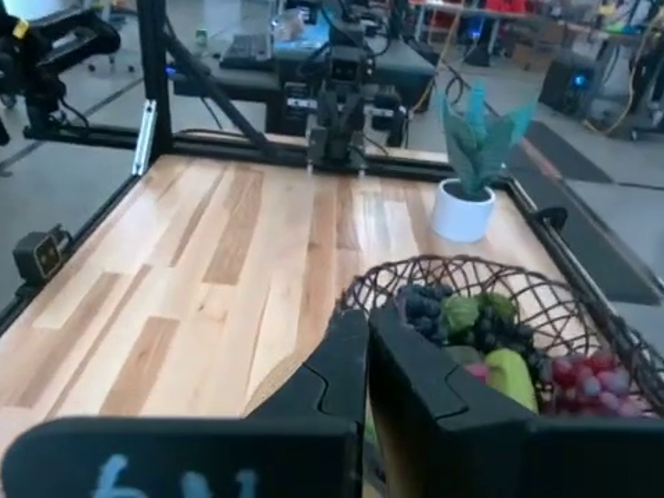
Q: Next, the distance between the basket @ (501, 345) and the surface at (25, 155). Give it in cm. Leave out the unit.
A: 319.2
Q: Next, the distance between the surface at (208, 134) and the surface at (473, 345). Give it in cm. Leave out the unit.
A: 78.5
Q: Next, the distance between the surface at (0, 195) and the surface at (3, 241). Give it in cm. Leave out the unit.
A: 48.6
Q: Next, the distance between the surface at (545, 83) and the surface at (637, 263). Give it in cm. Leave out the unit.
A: 343.1
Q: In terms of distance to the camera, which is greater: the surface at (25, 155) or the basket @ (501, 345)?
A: surface at (25, 155)
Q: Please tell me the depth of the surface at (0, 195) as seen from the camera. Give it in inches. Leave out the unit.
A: 91.8
